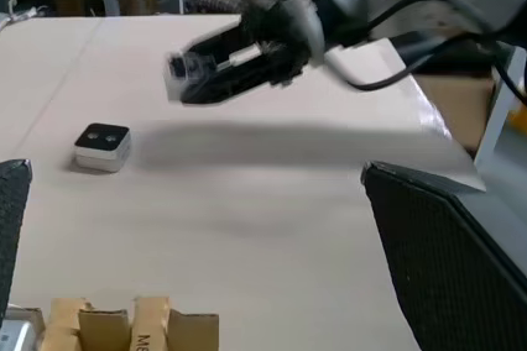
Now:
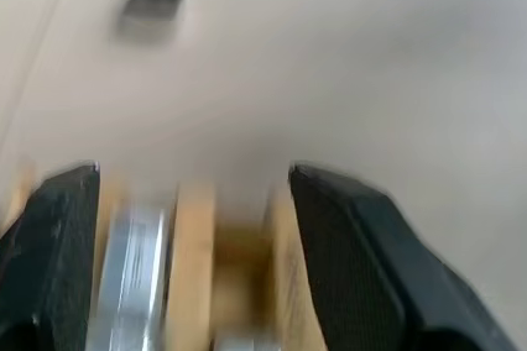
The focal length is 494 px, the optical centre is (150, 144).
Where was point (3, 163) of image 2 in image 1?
out of view
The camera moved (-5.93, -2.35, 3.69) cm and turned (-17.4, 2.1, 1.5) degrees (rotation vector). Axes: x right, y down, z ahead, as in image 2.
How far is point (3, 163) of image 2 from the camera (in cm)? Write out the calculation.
Match in image 1: out of view, so can't triangulate
Depth by eye ≈ 29.0 cm
